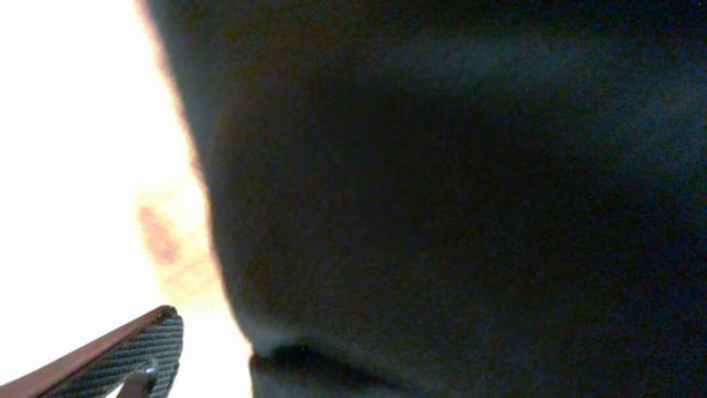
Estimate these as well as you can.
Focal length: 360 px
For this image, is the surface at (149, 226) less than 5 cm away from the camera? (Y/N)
N
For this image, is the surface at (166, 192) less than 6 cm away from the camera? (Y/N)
N
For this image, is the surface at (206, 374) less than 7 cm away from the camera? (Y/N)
N
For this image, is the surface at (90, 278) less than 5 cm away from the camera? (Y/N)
N
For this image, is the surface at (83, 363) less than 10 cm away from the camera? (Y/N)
Y
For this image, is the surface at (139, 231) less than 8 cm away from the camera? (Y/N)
N
